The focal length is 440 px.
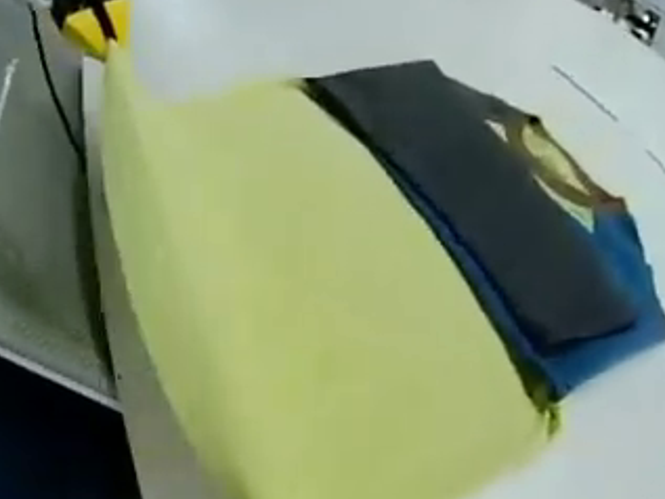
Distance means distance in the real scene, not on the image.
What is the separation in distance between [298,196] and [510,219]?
0.15m

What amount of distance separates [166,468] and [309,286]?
12.2 cm

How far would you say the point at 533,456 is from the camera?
0.637ft

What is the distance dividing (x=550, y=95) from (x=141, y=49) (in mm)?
469

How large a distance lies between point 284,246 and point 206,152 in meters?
0.11

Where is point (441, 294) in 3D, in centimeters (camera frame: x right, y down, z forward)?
(6.3, 2.5, 25.1)

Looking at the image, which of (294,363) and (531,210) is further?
(531,210)

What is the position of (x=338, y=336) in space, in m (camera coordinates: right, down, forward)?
(0.004, 0.044, 0.225)

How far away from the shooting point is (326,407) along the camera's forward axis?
0.20 metres

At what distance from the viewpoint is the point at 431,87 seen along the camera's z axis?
0.40 meters

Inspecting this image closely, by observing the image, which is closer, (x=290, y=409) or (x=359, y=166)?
(x=290, y=409)

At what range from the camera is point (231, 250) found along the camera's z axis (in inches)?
10.01

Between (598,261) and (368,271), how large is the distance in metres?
0.18

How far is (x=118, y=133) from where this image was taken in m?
0.20

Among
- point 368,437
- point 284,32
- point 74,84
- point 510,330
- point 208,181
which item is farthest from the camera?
point 284,32

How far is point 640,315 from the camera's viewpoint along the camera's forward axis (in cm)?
25.4

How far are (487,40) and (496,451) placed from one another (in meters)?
0.54

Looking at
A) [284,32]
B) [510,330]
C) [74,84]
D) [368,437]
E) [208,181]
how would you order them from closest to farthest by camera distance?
[368,437]
[510,330]
[208,181]
[74,84]
[284,32]

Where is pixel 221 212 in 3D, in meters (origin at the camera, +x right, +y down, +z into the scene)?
(-0.069, -0.024, 0.273)

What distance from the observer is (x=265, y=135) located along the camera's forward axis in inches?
13.03

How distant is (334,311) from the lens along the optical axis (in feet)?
0.77

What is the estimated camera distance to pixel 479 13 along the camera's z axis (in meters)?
0.63

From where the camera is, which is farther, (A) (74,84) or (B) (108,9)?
(A) (74,84)
